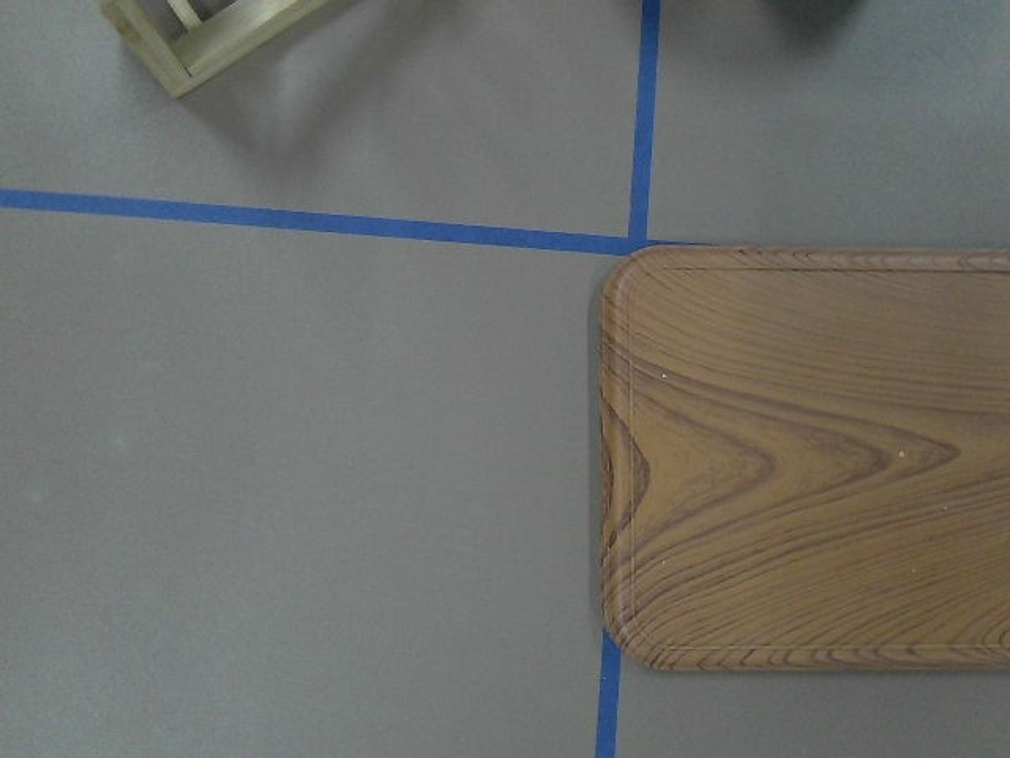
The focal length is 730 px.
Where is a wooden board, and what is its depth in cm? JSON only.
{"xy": [808, 401], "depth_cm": 37.5}
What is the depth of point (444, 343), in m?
0.389
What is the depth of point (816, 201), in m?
0.399
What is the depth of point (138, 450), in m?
0.382
